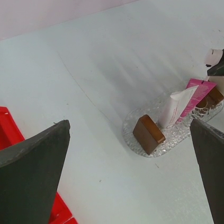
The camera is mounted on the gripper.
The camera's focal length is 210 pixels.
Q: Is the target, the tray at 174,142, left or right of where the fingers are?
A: Right.
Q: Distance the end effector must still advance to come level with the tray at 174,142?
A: About 12.7 cm.
